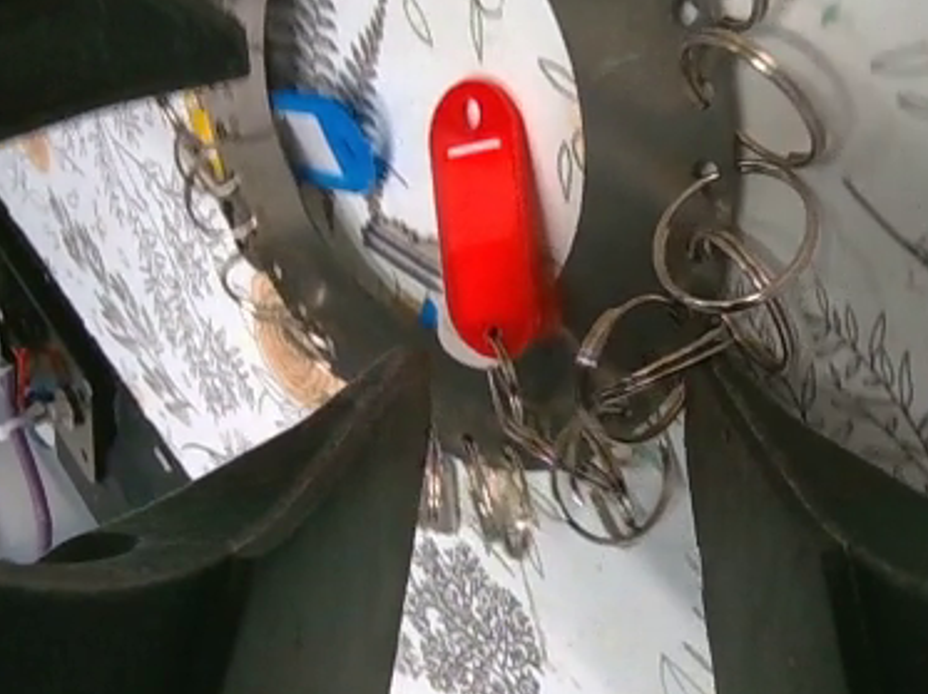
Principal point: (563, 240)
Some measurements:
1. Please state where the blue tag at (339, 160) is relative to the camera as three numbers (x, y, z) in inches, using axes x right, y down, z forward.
-1.8, -0.6, 7.9
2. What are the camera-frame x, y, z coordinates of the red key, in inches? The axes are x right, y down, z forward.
-0.5, -0.2, 6.5
